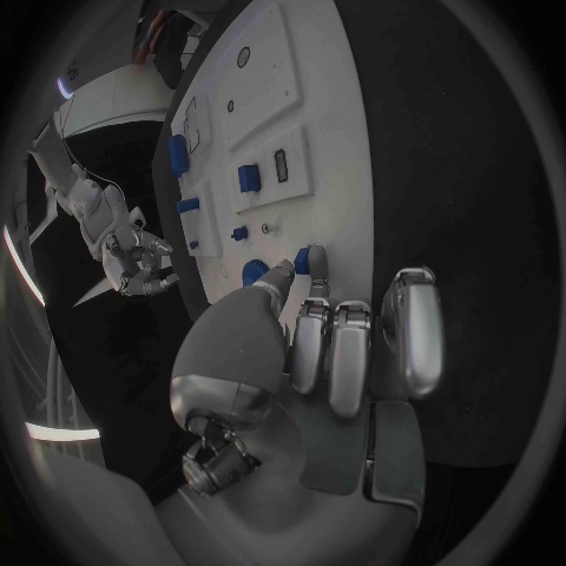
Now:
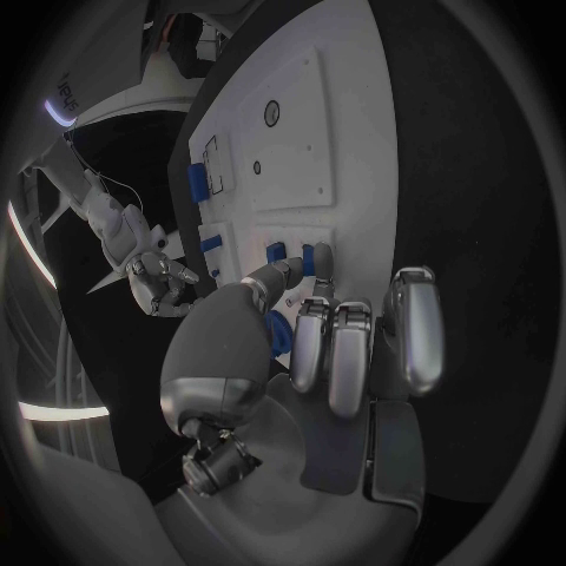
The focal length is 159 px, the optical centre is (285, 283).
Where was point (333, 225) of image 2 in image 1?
[304, 126]
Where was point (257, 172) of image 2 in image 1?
[230, 110]
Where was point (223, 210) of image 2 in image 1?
[201, 172]
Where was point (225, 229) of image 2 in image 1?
[202, 187]
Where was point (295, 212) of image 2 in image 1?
[267, 132]
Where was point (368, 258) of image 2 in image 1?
[344, 142]
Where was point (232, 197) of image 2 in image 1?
[209, 153]
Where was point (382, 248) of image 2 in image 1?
[357, 125]
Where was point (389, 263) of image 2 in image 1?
[368, 137]
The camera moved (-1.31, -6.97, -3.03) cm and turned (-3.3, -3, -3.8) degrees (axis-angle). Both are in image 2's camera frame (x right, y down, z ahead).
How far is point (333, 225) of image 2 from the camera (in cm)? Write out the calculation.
Same point in image 1: (304, 126)
Lens distortion: too large to triangulate
Depth by eye: about 13.1 cm
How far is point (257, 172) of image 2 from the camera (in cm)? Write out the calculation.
Same point in image 1: (230, 110)
Lens distortion: too large to triangulate
Depth by eye: about 15.7 cm
